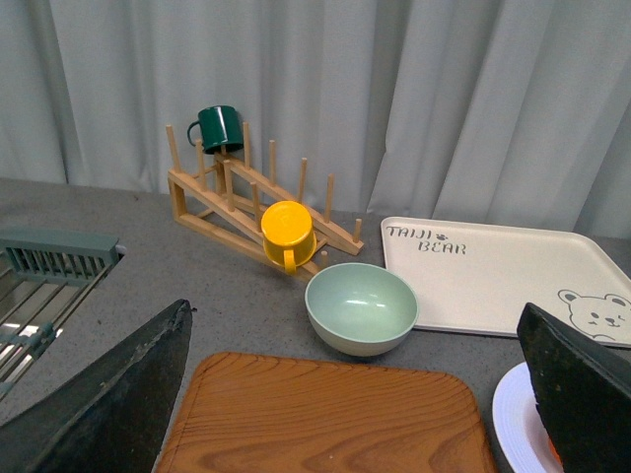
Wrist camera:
> Distance, the green mug at x=220, y=125 to the metal dish rack at x=51, y=268? In cm, please. Roughly is fine.
37 centimeters
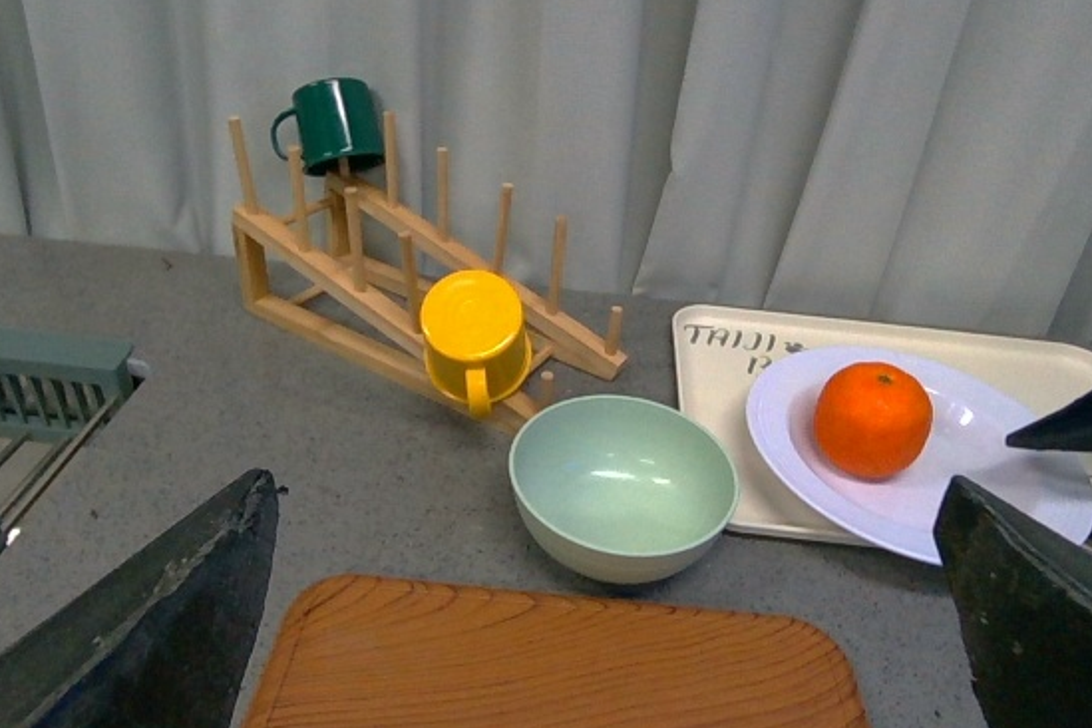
> Distance, the wooden board at x=418, y=701 to the yellow mug at x=472, y=311? In cm, please. Roughly is fine.
24 centimeters
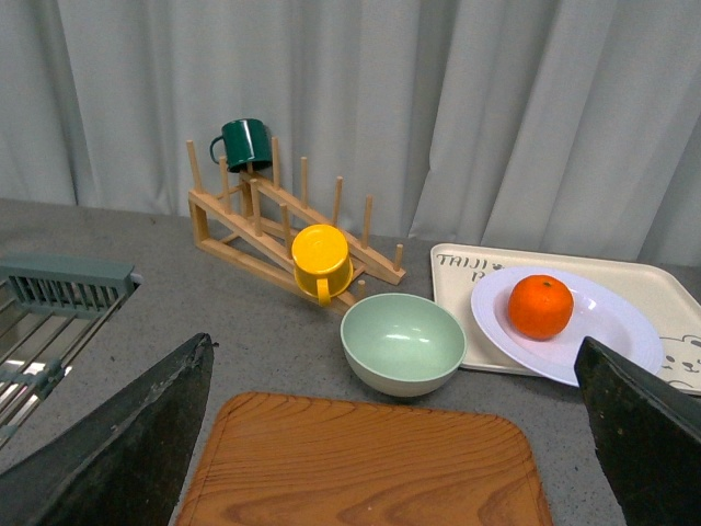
> Distance, the yellow mug at x=320, y=247 to the metal dish rack at x=57, y=298? In cm, please. Roughly is fine.
43 centimeters
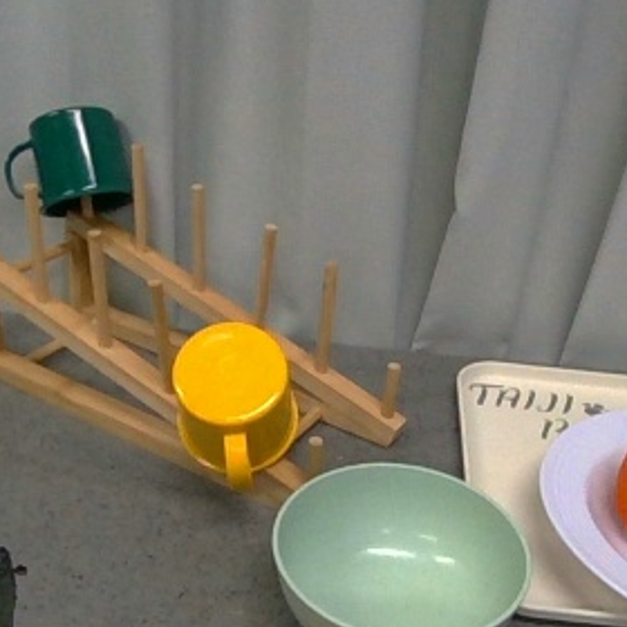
> Distance, the green mug at x=79, y=151 to the wooden drying rack at x=68, y=325? In cm, please. Roughly is fine.
15 centimeters
